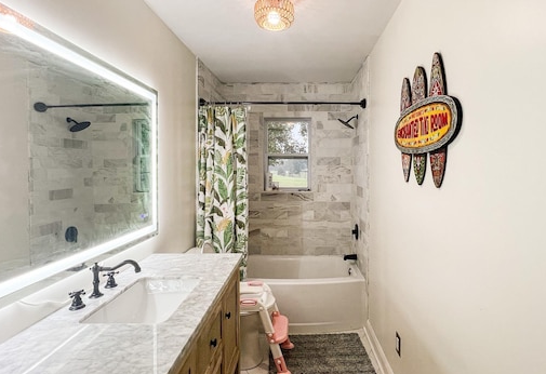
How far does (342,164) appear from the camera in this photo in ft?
12.1

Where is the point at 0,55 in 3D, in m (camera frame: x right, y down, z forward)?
(-0.83, -0.40, 0.98)

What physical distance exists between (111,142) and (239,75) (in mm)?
2095

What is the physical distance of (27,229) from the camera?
1.07m

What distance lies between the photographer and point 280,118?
147 inches

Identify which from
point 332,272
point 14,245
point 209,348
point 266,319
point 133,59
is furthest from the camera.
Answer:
point 332,272

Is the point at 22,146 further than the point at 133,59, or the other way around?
the point at 133,59

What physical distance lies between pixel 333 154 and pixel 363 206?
90cm

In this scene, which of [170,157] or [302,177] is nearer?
[170,157]

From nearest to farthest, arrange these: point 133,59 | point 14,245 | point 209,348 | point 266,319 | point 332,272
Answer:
1. point 14,245
2. point 209,348
3. point 133,59
4. point 266,319
5. point 332,272

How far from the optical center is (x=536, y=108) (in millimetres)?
841

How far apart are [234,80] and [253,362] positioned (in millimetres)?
2841

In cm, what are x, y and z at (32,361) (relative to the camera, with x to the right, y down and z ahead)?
(-65, 48, 84)

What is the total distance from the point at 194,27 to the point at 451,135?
1900 mm

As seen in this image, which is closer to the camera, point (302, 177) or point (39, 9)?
point (39, 9)

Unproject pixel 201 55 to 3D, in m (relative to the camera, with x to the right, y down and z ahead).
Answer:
(-0.63, -1.16, 2.87)

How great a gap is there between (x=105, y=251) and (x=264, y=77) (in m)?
2.59

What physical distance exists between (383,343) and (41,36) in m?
2.63

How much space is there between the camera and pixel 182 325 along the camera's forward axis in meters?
1.03

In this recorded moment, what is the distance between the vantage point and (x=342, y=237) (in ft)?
12.1

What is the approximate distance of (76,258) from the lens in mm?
1305

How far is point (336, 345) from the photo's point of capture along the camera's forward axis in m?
2.62

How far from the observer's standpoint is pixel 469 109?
1.18m
